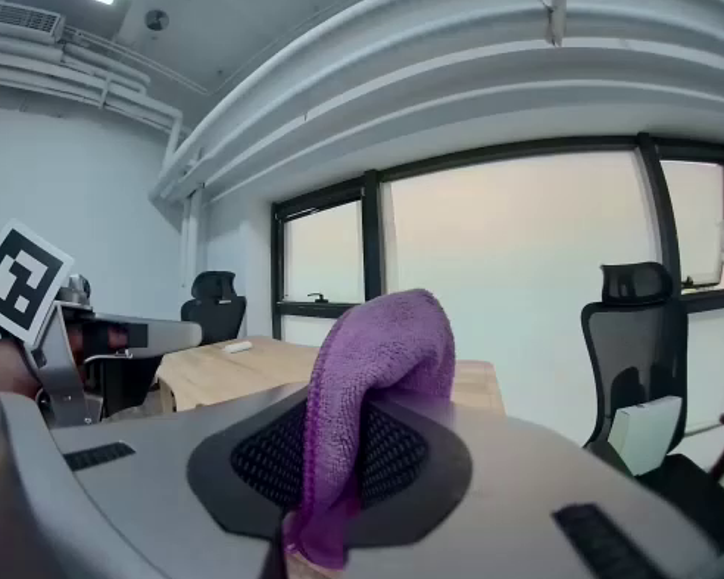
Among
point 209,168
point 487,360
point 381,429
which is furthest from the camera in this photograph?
point 209,168

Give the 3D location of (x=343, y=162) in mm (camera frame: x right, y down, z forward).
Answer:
(-100, -762, 1221)

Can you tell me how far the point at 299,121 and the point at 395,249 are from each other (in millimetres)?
946

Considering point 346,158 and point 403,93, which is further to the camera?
point 346,158

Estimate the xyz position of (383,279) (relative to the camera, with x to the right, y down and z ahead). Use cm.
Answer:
(12.6, -5.9, 130.8)

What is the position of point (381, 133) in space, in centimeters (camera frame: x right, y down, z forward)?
(11.3, -76.7, 95.9)

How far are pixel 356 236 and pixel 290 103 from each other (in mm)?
872

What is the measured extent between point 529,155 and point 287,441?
4.851 ft

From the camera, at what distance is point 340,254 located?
1510 mm

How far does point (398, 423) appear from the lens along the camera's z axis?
72 mm

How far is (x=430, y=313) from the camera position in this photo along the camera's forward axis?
10.9 cm

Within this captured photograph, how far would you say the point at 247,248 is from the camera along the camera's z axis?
149.2 centimetres

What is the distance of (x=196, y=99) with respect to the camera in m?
1.32

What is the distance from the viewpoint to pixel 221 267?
167.8 centimetres

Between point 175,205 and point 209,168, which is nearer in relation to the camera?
point 209,168

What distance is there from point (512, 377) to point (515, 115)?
4.288ft

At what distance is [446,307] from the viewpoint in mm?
1222

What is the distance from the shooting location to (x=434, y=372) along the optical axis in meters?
0.11

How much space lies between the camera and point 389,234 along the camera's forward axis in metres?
1.35

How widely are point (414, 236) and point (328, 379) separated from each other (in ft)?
4.23

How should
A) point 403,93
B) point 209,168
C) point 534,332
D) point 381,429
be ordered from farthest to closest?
1. point 209,168
2. point 534,332
3. point 403,93
4. point 381,429

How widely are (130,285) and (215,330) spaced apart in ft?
3.84
